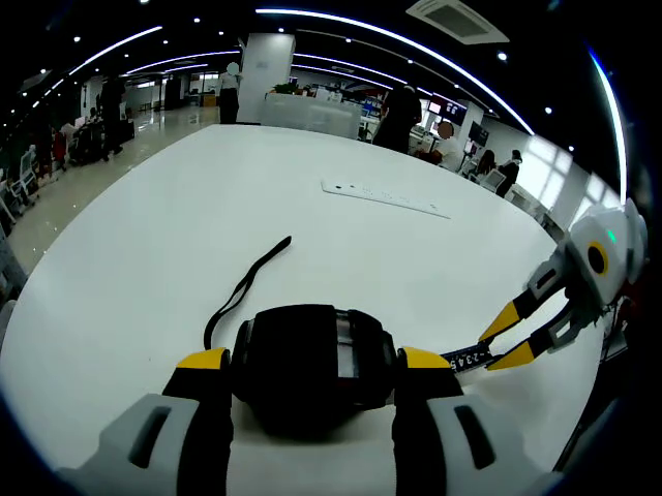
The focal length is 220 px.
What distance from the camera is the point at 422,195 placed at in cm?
49.9

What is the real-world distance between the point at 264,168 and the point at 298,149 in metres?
0.208

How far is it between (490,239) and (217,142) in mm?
790

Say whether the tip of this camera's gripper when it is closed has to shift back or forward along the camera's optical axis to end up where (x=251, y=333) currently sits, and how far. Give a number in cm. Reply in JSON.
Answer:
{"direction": "back", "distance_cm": 2.4}

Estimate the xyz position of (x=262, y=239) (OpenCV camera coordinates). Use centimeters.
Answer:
(-6.9, -1.7, 24.8)

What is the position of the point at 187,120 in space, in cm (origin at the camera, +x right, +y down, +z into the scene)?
(-277.0, -276.3, 326.9)

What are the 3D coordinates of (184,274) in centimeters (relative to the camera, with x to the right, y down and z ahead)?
(-13.5, 2.0, 18.4)

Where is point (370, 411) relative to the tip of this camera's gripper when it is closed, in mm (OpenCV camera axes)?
(33, 59, 13)

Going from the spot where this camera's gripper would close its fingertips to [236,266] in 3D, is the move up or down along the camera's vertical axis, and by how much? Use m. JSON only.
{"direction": "up", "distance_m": 0.046}

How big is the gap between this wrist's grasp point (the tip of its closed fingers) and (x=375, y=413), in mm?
72

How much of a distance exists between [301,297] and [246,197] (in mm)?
194

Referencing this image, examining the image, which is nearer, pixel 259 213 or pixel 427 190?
pixel 259 213

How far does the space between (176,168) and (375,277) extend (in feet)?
1.415

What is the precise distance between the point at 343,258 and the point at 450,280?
0.157m

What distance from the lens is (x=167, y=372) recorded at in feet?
0.374

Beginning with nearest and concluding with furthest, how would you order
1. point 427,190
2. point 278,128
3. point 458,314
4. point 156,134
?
point 458,314 < point 427,190 < point 278,128 < point 156,134

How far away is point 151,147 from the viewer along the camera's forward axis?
2.120 m

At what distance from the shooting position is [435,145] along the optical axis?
291.8 cm

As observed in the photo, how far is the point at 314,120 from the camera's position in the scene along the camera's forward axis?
2.754 ft

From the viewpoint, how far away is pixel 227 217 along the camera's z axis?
0.265 m

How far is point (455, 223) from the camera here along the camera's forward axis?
0.423 meters

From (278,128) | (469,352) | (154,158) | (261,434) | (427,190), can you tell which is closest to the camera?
(261,434)

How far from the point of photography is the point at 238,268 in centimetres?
20.7

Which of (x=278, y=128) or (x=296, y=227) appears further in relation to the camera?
(x=278, y=128)

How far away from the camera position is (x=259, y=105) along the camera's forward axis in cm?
386.3

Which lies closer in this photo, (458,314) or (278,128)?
(458,314)

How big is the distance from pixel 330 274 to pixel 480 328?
20.2 centimetres
